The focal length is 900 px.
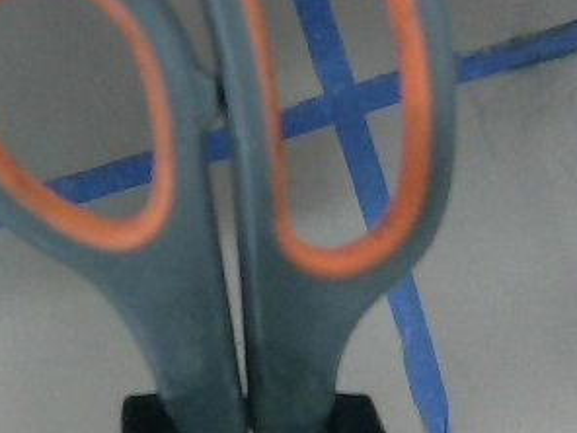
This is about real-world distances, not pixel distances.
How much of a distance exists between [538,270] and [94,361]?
0.480 feet

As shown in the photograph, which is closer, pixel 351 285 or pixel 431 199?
pixel 351 285

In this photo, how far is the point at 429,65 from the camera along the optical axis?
0.258m

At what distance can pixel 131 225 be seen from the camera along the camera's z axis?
143mm

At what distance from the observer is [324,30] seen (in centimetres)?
28.2

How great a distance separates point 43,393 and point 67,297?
3.5cm

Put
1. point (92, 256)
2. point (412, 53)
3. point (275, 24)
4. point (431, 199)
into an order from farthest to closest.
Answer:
point (275, 24) → point (412, 53) → point (431, 199) → point (92, 256)

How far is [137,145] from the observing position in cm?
28.3

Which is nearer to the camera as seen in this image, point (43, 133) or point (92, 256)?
point (92, 256)

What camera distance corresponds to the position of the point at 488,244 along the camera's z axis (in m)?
0.295

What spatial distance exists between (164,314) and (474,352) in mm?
178

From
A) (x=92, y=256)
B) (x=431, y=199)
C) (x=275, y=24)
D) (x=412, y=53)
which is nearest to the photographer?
(x=92, y=256)

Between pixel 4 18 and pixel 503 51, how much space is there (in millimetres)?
155

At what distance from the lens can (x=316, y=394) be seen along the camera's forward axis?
0.149 meters

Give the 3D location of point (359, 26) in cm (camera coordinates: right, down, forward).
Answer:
(2.1, -5.8, 28.2)

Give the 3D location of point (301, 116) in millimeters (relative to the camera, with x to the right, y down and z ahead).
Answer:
(4, -32, 286)

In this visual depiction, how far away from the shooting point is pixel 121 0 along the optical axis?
6.69 inches

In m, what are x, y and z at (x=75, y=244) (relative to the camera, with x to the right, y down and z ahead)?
(-0.034, 0.005, 0.143)

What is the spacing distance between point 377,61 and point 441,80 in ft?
0.106

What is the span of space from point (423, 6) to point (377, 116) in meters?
0.039

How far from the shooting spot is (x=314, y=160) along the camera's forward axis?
28.8 cm

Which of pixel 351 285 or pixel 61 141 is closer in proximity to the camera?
pixel 351 285

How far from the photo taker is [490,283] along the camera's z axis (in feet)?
0.973
